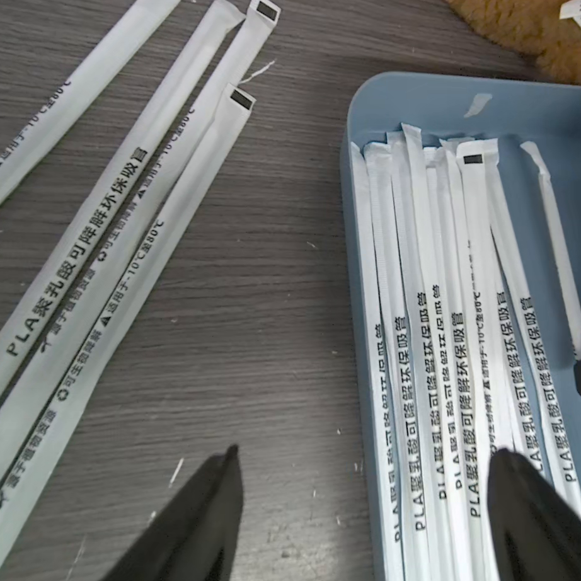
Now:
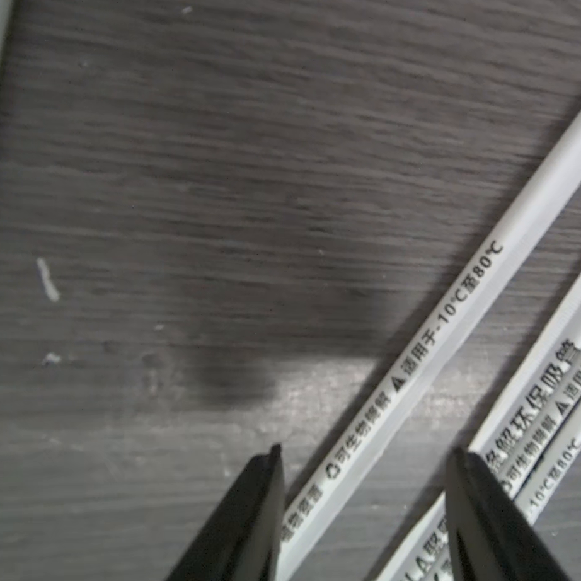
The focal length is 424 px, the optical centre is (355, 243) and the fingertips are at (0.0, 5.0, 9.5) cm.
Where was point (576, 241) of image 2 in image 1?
[142, 93]
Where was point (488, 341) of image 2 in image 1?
[83, 155]
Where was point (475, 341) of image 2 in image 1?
[70, 154]
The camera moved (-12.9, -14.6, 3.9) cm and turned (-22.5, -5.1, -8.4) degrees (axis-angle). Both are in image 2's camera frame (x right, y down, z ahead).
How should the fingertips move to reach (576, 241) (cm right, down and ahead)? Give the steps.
Match in image 1: (142, 93)
Lens distortion: small
Corrected for the turn = (142, 93) rotated by (22.5, 5.1, 8.4) degrees = (180, -163)
Parallax in y = -163 − 241 = -404 px
Pixels from centre = -163 − 243 = -406 px
Depth = (focal length × move down − pixels from centre × move ahead) / parallax = (424 × (-14.6) − (-406) × 3.9) / (-404) = (-6190.4 − (-1583.4)) / (-404) = -4607 / (-404) = 11.4 cm
Right of the camera = (x − centre x) × depth / focal length = (576 − 355) × 11.4 / 424 = 5.9 cm
Down from the camera = (y − centre y) × depth / focal length = (241 − 243) × 11.4 / 424 = -0.1 cm
From the fingertips = (right, down, depth) − fingertips = (5.9, -0.1, 11.4) − (0.0, 5.0, 9.5) = (5.9, -5.1, 1.9) cm
Between the fingers? no
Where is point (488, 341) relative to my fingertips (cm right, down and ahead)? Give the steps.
Match in image 1: (83, 155)
Lens distortion: small
Corrected for the turn = (83, 155) rotated by (22.5, 5.1, 8.4) degrees = (117, -79)
Parallax in y = -79 − 341 = -420 px
Pixels from centre = -79 − 243 = -322 px
Depth = (focal length × move down − pixels from centre × move ahead) / parallax = (424 × (-14.6) − (-322) × 3.9) / (-420) = (-6190.4 − (-1255.8)) / (-420) = -4934.6 / (-420) = 11.7 cm
Right of the camera = (x − centre x) × depth / focal length = (488 − 355) × 11.7 / 424 = 3.7 cm
Down from the camera = (y − centre y) × depth / focal length = (341 − 243) × 11.7 / 424 = 2.7 cm
From the fingertips = (right, down, depth) − fingertips = (3.7, 2.7, 11.7) − (0.0, 5.0, 9.5) = (3.7, -2.3, 2.2) cm
Between the fingers? no
